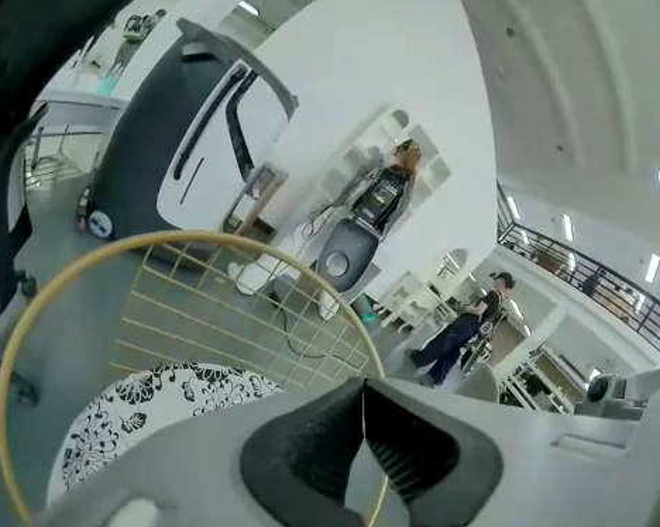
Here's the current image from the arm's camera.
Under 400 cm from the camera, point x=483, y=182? Yes
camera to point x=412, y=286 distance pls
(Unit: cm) 243.8
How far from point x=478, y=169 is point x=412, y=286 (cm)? 167.0
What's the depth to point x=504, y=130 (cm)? 418.6
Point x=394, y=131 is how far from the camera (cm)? 175.2
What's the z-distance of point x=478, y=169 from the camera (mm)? 2095
